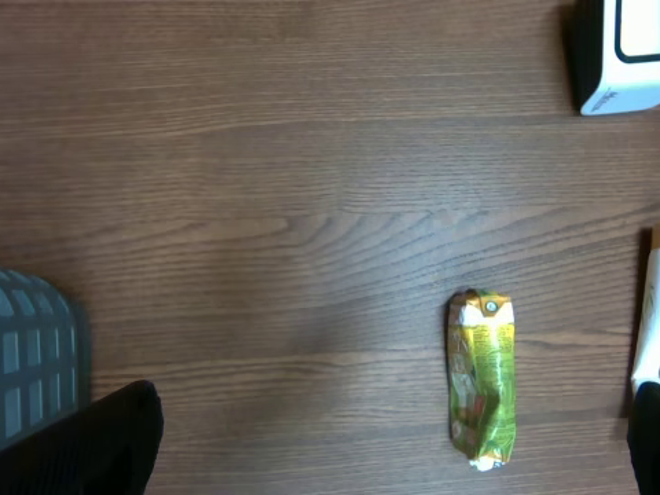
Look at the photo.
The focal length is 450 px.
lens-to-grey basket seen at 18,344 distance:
281 mm
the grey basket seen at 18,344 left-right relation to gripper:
left
